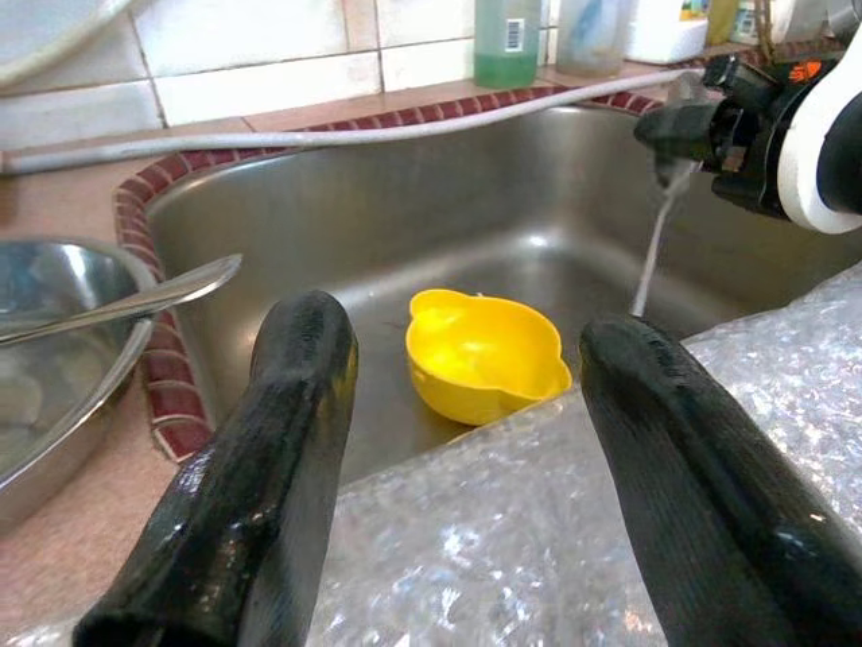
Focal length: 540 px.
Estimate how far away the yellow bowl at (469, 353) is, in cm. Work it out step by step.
Real size ~ 11.0 cm
Endpoints: (410, 371), (555, 328)
Apparent size = sqrt((555 - 410)**2 + (371 - 328)**2) = 151 px
Distance = focal length * real size / apparent size = 540 * 11.0 / 151 = 39.3 cm
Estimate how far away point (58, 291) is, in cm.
21.2
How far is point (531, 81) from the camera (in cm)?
51.7
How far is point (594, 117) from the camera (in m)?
0.494
